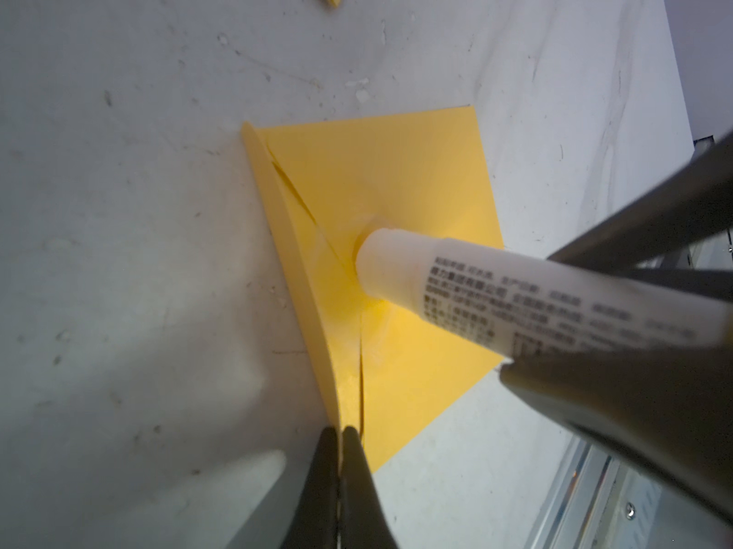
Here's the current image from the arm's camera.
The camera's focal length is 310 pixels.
Does the camera see pixel (198,83) at a greater distance than pixel (314,394)? True or false? Answer: false
What depth would a depth sensor at the camera report for pixel (499,271) (metres)? Answer: The camera is 0.078 m from pixel (499,271).
What's the depth to pixel (243,406) (metres)? Answer: 0.084 m, roughly.
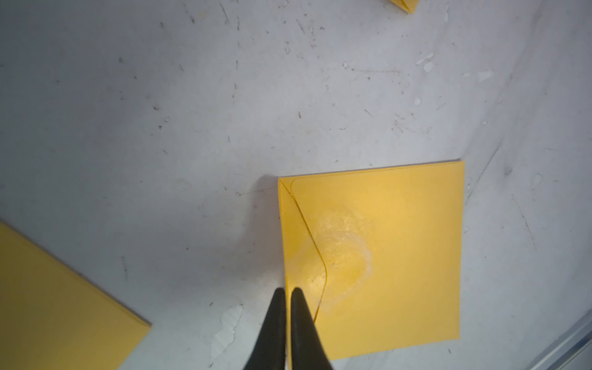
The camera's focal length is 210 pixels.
Does the camera see pixel (349,99) at a greater distance than pixel (298,299)? True or false? Answer: true
What depth would a depth sensor at the camera report for pixel (168,148) (metres)? Answer: The camera is 0.105 m from pixel (168,148).
What's the depth to pixel (55,124) (metres)? Answer: 0.098 m, roughly.
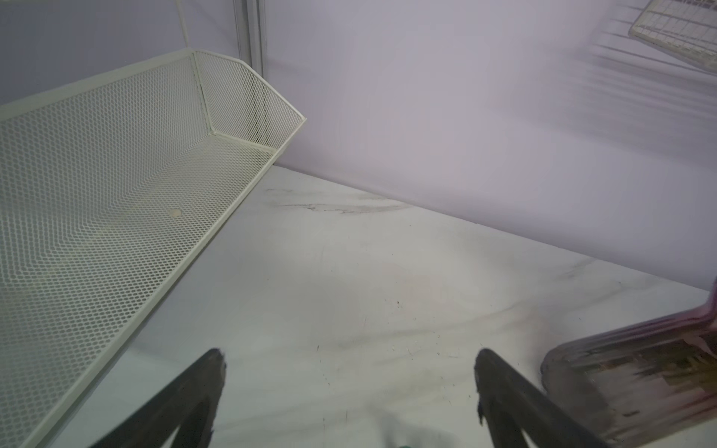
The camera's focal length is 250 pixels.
Does the camera see pixel (394,426) at a greater distance than pixel (315,267)? True or false? Answer: false
What depth would a depth sensor at the camera report for pixel (382,350) (metres)? Answer: The camera is 0.322 m from pixel (382,350).
What's the depth to pixel (596,31) (metres)? Answer: 0.325 m, roughly.
